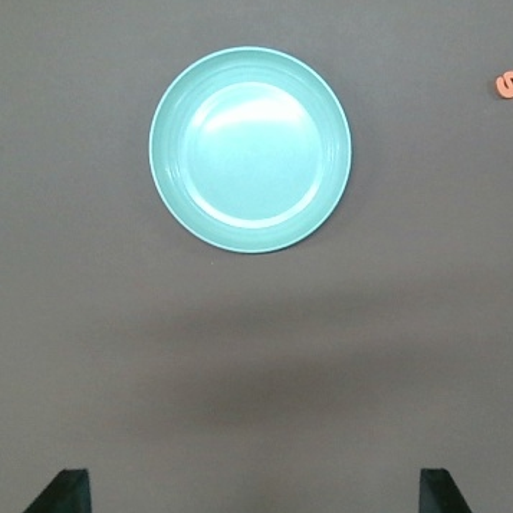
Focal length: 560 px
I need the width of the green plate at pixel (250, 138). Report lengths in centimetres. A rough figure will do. ~20 centimetres
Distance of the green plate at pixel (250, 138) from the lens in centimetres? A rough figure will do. ~56 centimetres
